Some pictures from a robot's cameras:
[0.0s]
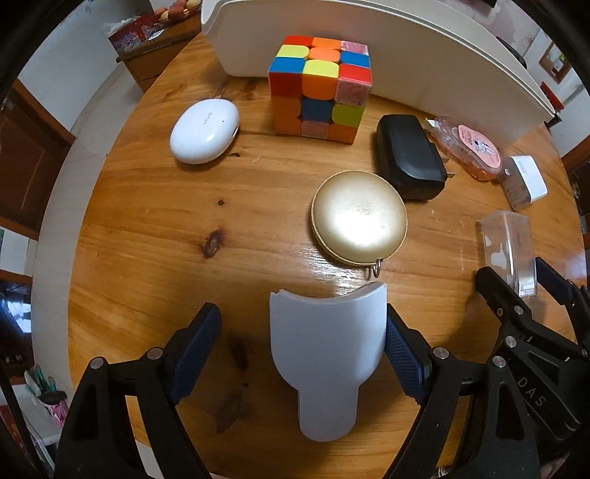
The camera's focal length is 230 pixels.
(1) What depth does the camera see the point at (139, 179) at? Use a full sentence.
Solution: The distance between the camera and the point at (139, 179) comes out to 13.7cm.
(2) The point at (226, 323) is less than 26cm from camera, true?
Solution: Yep
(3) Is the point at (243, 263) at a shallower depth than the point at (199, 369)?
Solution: Nope
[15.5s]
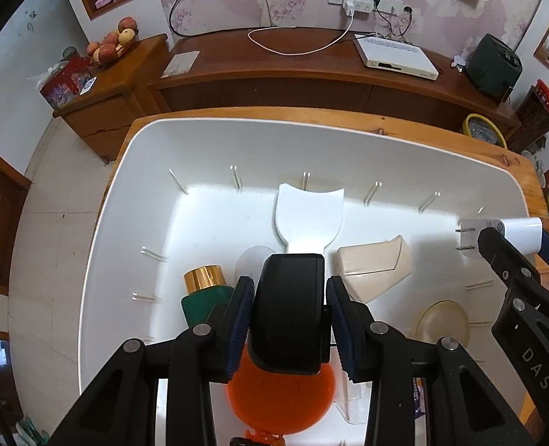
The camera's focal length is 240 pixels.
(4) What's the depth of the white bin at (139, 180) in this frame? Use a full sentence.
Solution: The camera sees the white bin at (139, 180) at a depth of 15.5cm.
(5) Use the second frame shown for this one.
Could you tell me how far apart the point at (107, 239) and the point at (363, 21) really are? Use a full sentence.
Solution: Measured in 3D, the distance from the point at (107, 239) to the point at (363, 21) is 120.3cm.
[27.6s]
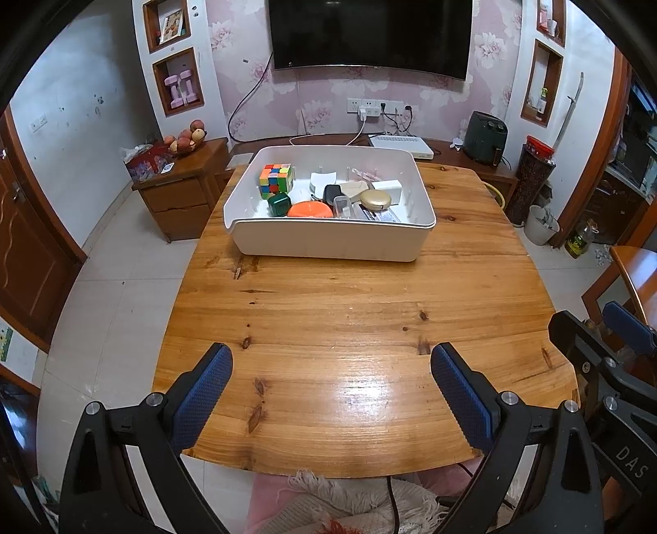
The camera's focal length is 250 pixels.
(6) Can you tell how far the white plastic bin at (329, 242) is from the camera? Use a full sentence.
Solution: From the viewpoint of this photo, the white plastic bin at (329, 242) is 35.7cm away.
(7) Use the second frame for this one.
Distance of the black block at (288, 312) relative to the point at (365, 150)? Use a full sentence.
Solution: The Euclidean distance from the point at (365, 150) to the black block at (288, 312) measures 11.4cm.
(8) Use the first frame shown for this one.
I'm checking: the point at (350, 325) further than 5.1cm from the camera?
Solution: Yep
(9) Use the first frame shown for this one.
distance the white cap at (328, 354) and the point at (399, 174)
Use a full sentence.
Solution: The actual distance between the white cap at (328, 354) and the point at (399, 174) is close to 10.1cm.
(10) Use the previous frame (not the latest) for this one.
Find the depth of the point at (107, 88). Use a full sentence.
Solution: By my estimate, the point at (107, 88) is 60.2cm from the camera.
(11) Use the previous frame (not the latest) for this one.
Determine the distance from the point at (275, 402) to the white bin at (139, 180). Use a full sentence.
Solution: The direct distance between the point at (275, 402) and the white bin at (139, 180) works out to 17.7cm.
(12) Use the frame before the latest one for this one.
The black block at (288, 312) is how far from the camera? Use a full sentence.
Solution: The depth of the black block at (288, 312) is 9.7cm.
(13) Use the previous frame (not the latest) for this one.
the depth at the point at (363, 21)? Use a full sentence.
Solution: The point at (363, 21) sits 73.8cm from the camera.
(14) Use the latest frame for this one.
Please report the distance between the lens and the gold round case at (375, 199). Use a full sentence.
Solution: In camera coordinates, the gold round case at (375, 199) has a depth of 40.6cm.
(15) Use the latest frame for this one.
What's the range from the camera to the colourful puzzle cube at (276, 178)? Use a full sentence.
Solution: Seen from the camera, the colourful puzzle cube at (276, 178) lies at a depth of 44.8cm.
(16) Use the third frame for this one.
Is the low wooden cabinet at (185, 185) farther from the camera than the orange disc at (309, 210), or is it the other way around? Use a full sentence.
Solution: Between the low wooden cabinet at (185, 185) and the orange disc at (309, 210), the greater distance from the camera belongs to the low wooden cabinet.
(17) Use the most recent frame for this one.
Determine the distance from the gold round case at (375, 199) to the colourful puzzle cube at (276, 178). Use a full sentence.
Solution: The segment joining the gold round case at (375, 199) and the colourful puzzle cube at (276, 178) has a length of 19.1cm.
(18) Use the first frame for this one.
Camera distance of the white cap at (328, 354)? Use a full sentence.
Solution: From where the picture was taken, the white cap at (328, 354) is about 9.1cm away.
